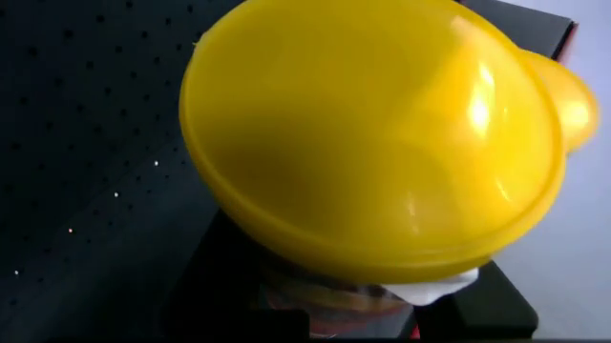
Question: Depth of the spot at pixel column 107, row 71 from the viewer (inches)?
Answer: about 10.2 in

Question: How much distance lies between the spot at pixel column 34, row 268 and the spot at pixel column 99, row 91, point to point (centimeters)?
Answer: about 18.2 cm

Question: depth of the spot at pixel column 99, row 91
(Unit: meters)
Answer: about 0.264 m

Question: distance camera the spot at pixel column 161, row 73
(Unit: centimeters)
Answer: about 29.7 cm

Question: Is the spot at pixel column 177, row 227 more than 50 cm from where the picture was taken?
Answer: no

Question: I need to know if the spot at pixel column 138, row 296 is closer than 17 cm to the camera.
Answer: no

